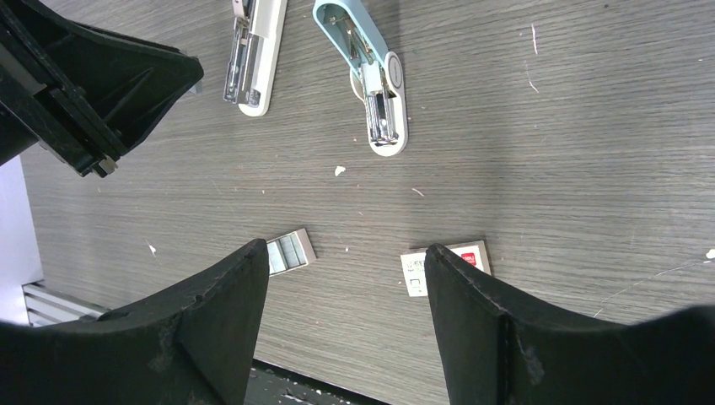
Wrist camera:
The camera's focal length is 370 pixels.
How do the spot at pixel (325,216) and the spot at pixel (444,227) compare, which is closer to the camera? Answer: the spot at pixel (444,227)
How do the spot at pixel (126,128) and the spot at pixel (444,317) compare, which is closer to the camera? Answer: the spot at pixel (444,317)
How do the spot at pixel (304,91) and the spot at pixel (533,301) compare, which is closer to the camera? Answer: the spot at pixel (533,301)
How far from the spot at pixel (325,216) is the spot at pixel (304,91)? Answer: 10.0 centimeters
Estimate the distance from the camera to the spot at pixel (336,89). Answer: 27.2 centimeters
